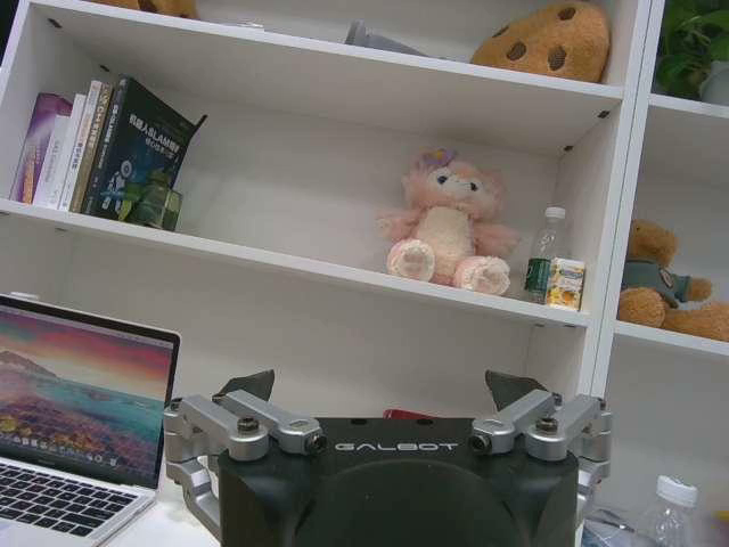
> How much farther off is the point at (681, 22) than the laptop near (68, 399) in cm?
about 17.7 cm
> Range to the point at (310, 407) in cm?
about 87.2 cm
> I want to know how far the point at (60, 310) is from the camera. (in cm)
about 54.5 cm
> Checking: how far is the laptop near (68, 399) from the point at (514, 221) in cm?
about 79.6 cm
